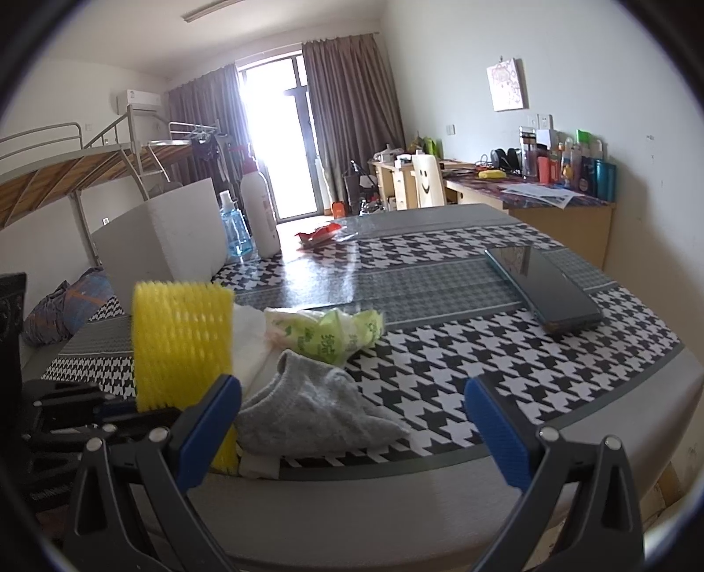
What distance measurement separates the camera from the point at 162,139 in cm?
276.2

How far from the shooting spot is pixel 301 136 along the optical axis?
334.7 centimetres

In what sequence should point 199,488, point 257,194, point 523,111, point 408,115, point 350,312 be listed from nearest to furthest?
point 199,488 → point 350,312 → point 257,194 → point 523,111 → point 408,115

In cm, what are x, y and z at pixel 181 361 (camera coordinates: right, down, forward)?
(-9.3, 3.4, 12.3)

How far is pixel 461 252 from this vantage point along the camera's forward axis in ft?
1.124

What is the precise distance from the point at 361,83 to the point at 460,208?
11.890 ft

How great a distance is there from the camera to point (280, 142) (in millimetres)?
3361

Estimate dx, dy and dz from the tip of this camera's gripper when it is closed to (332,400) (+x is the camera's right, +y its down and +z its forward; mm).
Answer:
(-12, 18, 9)

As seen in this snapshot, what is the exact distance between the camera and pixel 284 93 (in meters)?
2.984

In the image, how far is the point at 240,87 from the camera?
2.736 meters

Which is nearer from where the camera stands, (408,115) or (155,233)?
(155,233)

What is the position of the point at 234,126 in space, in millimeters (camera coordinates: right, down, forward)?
(-1682, -2466, 2982)

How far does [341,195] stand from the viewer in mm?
3608

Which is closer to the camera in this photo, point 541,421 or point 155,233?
point 541,421

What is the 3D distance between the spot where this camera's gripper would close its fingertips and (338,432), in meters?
0.033

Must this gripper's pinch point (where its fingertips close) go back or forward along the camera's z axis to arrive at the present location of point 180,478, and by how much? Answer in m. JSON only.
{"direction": "back", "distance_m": 0.076}

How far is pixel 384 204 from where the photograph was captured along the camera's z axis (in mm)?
2609

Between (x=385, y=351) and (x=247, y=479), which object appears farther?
(x=385, y=351)

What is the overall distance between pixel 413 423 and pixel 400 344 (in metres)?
0.074

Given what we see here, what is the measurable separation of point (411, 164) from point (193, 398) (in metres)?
1.930

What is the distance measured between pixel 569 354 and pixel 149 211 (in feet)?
1.527

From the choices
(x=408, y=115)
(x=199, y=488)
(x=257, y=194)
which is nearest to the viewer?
(x=199, y=488)

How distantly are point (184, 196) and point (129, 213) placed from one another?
0.093m

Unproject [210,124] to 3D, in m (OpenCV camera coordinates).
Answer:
(-2.060, -2.550, 2.908)

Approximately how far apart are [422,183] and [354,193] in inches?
86.06

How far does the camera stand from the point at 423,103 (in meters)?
2.201

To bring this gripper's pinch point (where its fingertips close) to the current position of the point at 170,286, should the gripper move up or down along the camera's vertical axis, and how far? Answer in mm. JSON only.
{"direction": "up", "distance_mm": 44}
